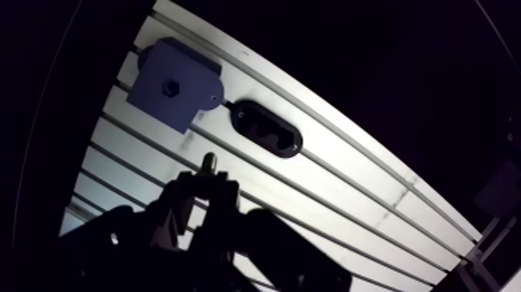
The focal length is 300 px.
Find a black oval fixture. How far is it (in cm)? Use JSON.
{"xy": [259, 125], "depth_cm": 35.1}
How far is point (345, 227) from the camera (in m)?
0.47
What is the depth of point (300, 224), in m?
0.47
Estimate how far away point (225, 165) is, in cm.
40.7
